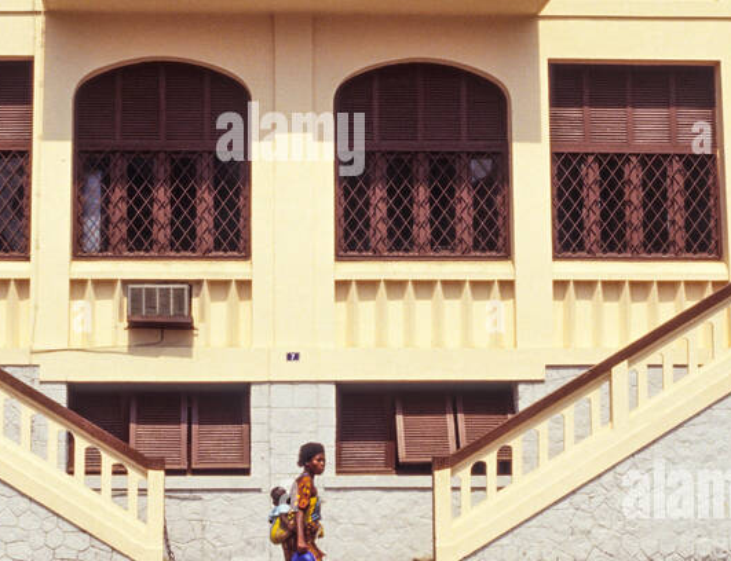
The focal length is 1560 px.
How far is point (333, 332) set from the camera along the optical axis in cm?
1749

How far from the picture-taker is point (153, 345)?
1729cm

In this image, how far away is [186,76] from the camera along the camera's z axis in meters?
17.9

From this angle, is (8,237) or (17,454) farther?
(8,237)

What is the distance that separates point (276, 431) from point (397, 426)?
137 cm

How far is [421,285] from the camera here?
17.8 m

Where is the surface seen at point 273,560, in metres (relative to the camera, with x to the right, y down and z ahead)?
(-0.99, 3.00, 16.89)

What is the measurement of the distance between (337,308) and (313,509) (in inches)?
225

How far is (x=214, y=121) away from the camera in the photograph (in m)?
17.9

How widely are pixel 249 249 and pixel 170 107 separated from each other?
6.26 ft

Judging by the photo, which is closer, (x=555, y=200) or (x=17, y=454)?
(x=17, y=454)

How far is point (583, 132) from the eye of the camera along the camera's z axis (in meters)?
18.3

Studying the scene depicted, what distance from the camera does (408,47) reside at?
1795 centimetres

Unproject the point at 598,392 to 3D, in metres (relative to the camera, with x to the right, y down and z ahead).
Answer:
(2.28, 1.10, 15.58)

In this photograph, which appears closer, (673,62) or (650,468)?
(650,468)

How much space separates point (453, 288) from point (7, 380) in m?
5.35

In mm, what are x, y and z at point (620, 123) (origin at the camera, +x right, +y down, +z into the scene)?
(2970, -1846, 18361)

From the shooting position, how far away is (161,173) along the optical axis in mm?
17776

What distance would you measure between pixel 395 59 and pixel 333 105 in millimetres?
886

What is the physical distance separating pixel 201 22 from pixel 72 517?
6.03 m

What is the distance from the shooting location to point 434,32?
708 inches
